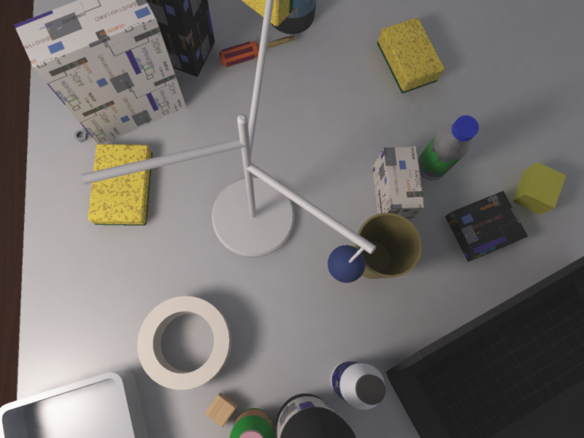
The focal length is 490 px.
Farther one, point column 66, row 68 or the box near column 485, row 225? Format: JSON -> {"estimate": "box near column 485, row 225"}
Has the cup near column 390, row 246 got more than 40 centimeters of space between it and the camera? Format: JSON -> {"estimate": true}
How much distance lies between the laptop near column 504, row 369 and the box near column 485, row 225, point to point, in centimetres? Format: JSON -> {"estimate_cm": 19.5}
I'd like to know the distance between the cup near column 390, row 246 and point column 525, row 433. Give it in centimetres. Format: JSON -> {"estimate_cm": 29.8}
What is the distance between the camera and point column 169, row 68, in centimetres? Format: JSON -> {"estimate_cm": 64.1}
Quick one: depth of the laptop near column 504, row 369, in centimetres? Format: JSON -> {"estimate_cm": 66.1}
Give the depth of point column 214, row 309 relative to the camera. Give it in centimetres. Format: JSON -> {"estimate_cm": 62.8}
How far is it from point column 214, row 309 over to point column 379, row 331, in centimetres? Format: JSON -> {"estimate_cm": 22.9}
